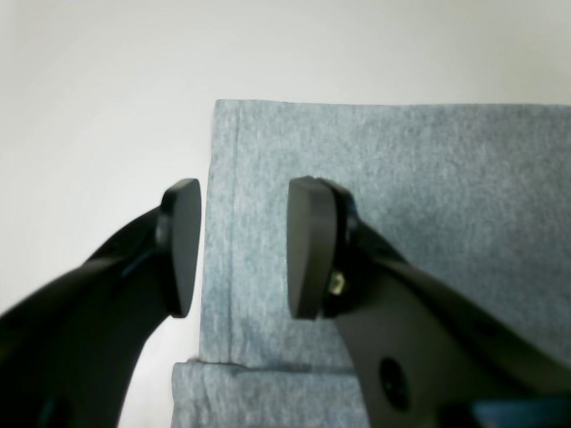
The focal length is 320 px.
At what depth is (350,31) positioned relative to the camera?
0.302 m

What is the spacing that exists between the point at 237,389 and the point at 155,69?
0.933ft

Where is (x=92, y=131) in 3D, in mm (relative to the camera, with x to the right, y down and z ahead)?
(-176, -76, 279)

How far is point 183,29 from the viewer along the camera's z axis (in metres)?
0.313

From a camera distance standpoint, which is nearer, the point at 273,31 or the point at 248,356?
the point at 248,356

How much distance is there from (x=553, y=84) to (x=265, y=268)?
26.6 cm

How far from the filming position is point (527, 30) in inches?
11.32

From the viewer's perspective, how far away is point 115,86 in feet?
0.965

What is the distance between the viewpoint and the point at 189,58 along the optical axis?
11.90 inches

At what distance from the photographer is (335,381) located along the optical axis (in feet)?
0.682

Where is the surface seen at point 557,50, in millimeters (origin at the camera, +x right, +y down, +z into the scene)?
(219, -133, 279)

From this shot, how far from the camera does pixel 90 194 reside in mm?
260

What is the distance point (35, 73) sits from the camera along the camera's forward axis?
299mm

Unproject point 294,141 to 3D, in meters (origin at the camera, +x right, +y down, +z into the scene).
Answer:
(0.007, -0.061, 0.273)

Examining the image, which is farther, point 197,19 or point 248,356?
point 197,19

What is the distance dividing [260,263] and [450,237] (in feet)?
0.446

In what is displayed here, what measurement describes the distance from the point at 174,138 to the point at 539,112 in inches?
11.28

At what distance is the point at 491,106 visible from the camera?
0.868 feet

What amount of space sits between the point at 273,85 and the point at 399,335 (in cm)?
26.1

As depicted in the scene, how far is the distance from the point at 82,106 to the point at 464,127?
0.331 meters
